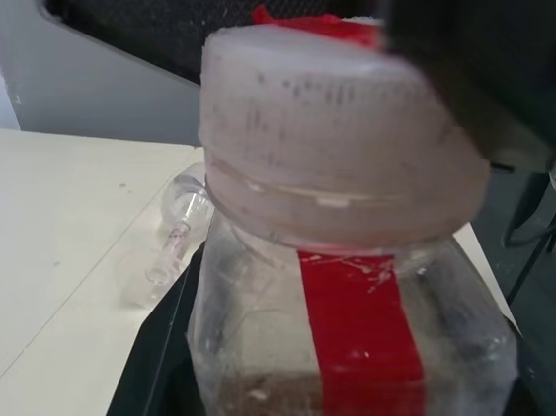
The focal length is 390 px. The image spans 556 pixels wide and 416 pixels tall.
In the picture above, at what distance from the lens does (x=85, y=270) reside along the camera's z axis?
365mm

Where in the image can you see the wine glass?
(173, 242)

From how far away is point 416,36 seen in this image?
0.065 m

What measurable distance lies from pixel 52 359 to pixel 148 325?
0.908 feet

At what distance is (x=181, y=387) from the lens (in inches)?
2.40

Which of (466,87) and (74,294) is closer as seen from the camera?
(466,87)

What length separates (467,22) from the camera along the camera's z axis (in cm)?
6.3

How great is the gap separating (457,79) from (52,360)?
0.322 metres

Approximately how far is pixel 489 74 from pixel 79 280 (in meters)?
0.371

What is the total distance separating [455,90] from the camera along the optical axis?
0.069 meters

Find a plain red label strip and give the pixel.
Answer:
[361,343]

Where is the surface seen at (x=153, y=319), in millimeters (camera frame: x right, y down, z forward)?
(-22, 20, 67)

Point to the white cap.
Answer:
(341,152)

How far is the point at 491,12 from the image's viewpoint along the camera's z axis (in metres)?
0.063

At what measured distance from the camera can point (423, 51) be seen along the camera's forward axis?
6.5 cm

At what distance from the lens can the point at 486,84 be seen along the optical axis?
67 millimetres

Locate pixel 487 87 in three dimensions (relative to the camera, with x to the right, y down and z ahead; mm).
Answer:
(37, -21, 67)

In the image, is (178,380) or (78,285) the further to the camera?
(78,285)

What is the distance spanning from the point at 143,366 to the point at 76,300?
12.51 inches
